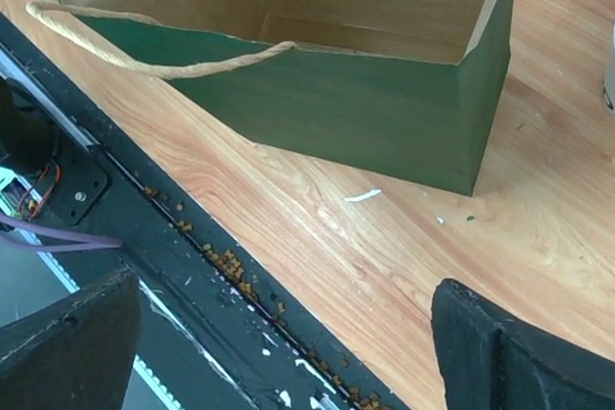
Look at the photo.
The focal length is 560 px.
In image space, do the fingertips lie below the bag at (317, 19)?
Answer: yes
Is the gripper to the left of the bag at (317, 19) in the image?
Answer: yes
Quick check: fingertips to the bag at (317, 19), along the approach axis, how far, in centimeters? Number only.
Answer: 35.3
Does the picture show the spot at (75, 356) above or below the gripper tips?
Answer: below
